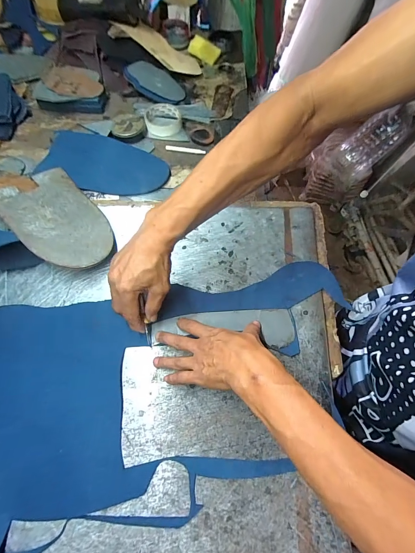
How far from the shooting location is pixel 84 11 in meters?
0.77

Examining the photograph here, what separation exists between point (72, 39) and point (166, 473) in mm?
975

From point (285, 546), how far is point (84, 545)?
0.768 feet

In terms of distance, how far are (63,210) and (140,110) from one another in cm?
38.3

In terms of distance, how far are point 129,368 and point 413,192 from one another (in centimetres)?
174.5

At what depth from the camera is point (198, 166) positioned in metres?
0.34

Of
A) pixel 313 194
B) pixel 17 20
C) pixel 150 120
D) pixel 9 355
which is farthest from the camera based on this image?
pixel 313 194

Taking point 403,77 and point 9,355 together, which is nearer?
point 403,77

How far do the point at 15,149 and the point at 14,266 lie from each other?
1.071 ft

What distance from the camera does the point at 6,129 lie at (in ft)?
2.10

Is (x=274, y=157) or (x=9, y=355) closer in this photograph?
(x=274, y=157)

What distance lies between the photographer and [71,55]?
0.74 meters

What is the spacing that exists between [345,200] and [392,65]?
1.57 meters

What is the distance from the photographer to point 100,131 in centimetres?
63.4

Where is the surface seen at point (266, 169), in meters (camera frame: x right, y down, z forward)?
(0.071, -0.128, 0.343)

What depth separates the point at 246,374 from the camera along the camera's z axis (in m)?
0.28

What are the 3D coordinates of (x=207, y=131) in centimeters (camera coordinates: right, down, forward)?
(0.0, -33.0, 65.8)

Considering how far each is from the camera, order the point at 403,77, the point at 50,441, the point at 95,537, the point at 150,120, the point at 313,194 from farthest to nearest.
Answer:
the point at 313,194 → the point at 150,120 → the point at 50,441 → the point at 95,537 → the point at 403,77

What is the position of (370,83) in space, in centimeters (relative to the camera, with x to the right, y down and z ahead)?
(13.8, -16.2, 24.4)

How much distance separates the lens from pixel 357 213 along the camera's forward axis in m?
1.56

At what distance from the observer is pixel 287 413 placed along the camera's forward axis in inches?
9.41

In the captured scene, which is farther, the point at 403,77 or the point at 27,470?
the point at 27,470

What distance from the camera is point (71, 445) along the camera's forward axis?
351 millimetres
